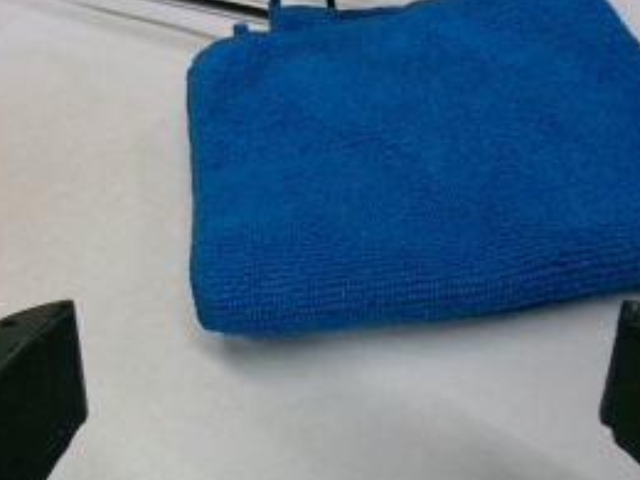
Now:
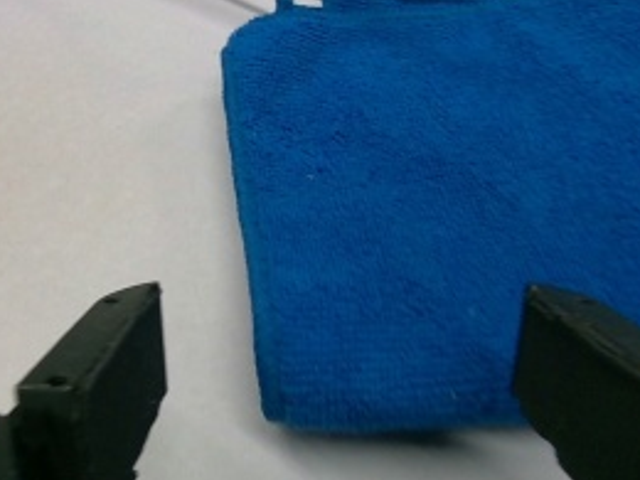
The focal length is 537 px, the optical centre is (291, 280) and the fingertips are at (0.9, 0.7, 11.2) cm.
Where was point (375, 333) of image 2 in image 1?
[282, 252]
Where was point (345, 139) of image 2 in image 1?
[283, 125]
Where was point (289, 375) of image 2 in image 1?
[214, 286]
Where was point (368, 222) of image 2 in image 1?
[291, 181]
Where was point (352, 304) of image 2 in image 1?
[266, 234]
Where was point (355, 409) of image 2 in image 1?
[266, 309]
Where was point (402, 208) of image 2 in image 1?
[323, 170]
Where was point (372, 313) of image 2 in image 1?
[281, 239]
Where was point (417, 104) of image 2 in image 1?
[342, 93]
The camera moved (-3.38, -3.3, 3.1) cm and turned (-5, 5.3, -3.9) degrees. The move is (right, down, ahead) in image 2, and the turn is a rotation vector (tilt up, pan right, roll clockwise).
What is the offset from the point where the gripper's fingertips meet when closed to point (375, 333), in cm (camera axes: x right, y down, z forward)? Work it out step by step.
Match in image 1: (282, 252)
Lens distortion: small
Corrected for the turn = (282, 252) rotated by (5, -5.3, 3.9) degrees = (235, 202)
Parallax in x = 235 − 375 = -140 px
Pixels from centre = 235 − 291 = -56 px
Depth = (focal length × move right − pixels from centre × move ahead) ÷ parallax = (537 × (-3.38) − (-56) × 3.1) ÷ (-140) = (-1815.06 − (-173.6)) ÷ (-140) = -1641.46 ÷ (-140) = 11.7 cm
Right of the camera = (x − centre x) × depth ÷ focal length = (375 − 291) × 11.7 ÷ 537 = 1.8 cm
Down from the camera = (y − centre y) × depth ÷ focal length = (333 − 280) × 11.7 ÷ 537 = 1.2 cm
From the fingertips = (right, down, depth) − fingertips = (1.8, 1.2, 11.7) − (0.9, 0.7, 11.2) = (0.9, 0.5, 0.5) cm
Would the fingertips close on that exact spot? yes
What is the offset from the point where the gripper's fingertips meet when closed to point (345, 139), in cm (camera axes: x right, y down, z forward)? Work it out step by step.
Match in image 1: (283, 125)
Lens distortion: small
Corrected for the turn = (283, 125) rotated by (5, -5.3, 3.9) degrees = (245, 70)
Parallax in x = 245 − 345 = -100 px
Pixels from centre = 245 − 291 = -46 px
Depth = (focal length × move right − pixels from centre × move ahead) ÷ parallax = (537 × (-3.38) − (-46) × 3.1) ÷ (-100) = (-1815.06 − (-142.6)) ÷ (-100) = -1672.46 ÷ (-100) = 16.7 cm
Right of the camera = (x − centre x) × depth ÷ focal length = (345 − 291) × 16.7 ÷ 537 = 1.7 cm
Down from the camera = (y − centre y) × depth ÷ focal length = (139 − 280) × 16.7 ÷ 537 = -4.4 cm
From the fingertips = (right, down, depth) − fingertips = (1.7, -4.4, 16.7) − (0.9, 0.7, 11.2) = (0.8, -5.1, 5.5) cm
Would the fingertips close on that exact spot? no
